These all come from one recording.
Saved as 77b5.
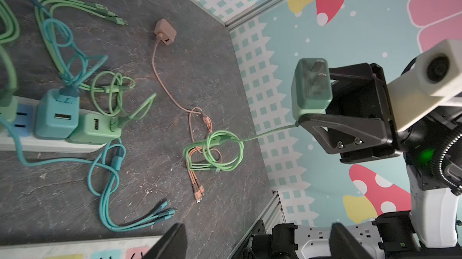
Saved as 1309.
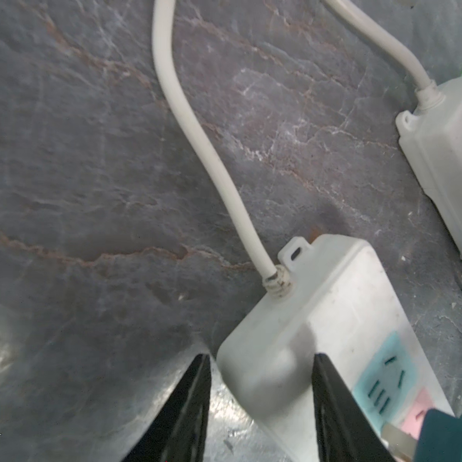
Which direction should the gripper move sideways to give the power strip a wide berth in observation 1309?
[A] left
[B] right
[A] left
